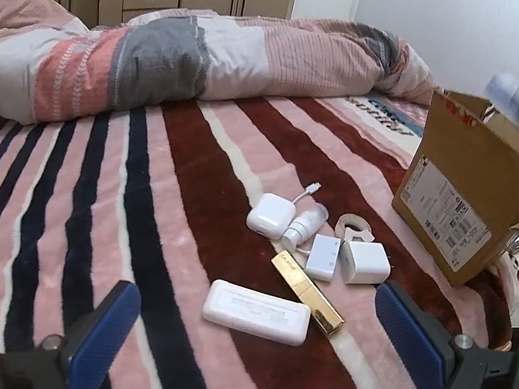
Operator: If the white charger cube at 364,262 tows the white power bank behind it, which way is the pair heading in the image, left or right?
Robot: right
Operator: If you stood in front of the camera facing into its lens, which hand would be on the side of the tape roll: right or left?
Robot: left
